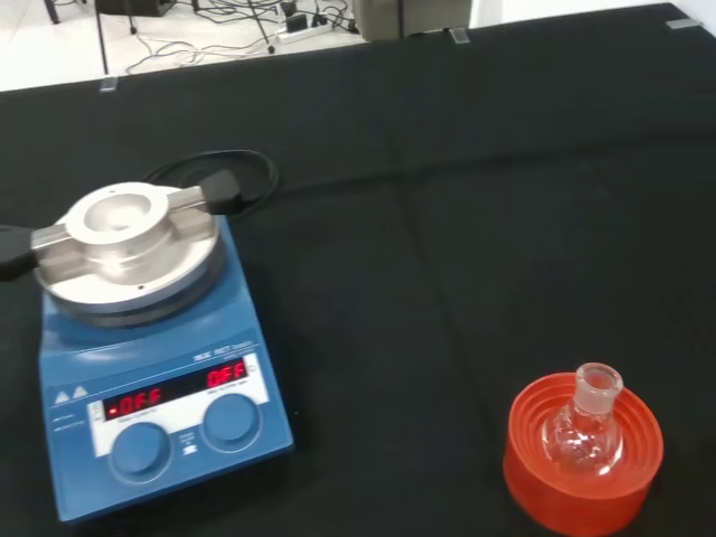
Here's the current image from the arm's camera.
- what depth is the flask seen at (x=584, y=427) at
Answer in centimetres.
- Roughly 43.0 centimetres from the viewpoint.
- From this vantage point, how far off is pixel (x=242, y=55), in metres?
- 2.703 metres, roughly.
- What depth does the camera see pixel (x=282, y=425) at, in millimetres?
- About 483 millimetres from the camera.
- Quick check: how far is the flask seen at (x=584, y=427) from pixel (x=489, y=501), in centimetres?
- ~8.5 centimetres
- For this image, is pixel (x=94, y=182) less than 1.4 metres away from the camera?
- yes
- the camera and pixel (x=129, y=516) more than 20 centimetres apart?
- yes
